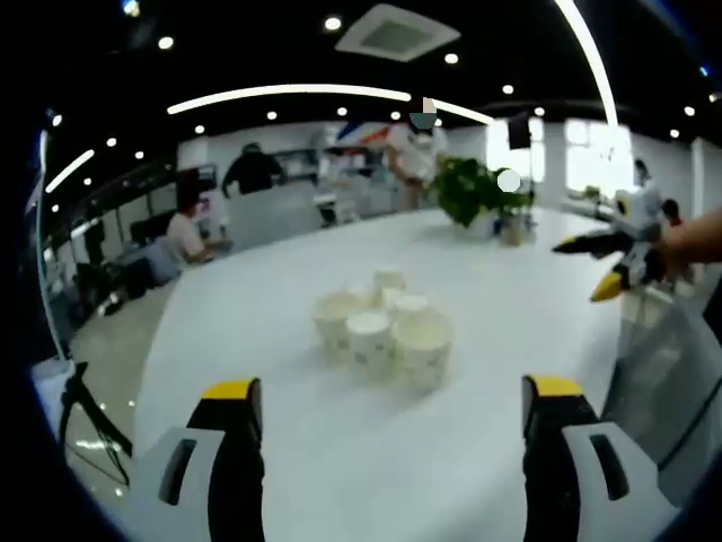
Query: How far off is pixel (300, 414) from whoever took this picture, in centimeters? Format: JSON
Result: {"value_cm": 24.7}
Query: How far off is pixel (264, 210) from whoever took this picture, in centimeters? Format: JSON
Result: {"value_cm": 100.4}
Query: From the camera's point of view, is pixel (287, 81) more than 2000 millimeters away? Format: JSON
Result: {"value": true}
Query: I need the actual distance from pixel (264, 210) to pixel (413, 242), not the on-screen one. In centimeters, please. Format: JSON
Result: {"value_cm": 71.3}
